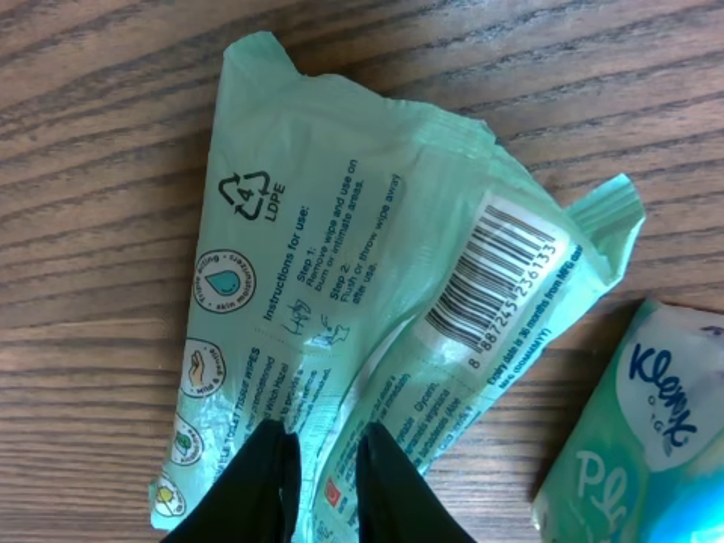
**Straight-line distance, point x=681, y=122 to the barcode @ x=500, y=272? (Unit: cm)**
approximately 5.1 centimeters

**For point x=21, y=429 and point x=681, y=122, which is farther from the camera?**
point x=21, y=429

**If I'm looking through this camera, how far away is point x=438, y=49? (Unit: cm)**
approximately 10.0 centimeters

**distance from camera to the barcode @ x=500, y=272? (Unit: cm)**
approximately 9.3 centimeters

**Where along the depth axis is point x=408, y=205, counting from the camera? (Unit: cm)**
approximately 9.0 centimeters

